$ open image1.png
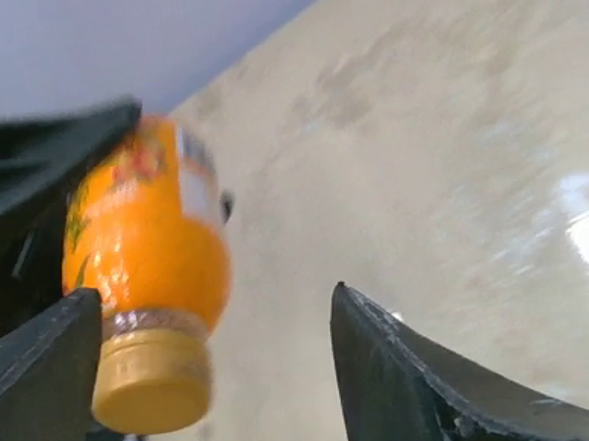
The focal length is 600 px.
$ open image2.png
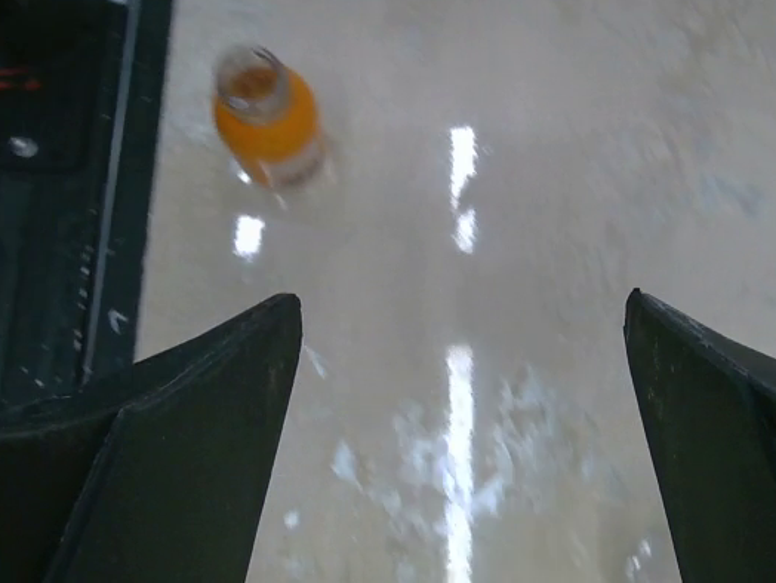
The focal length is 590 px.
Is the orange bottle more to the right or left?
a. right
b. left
b.
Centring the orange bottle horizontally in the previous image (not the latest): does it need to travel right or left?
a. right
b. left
a.
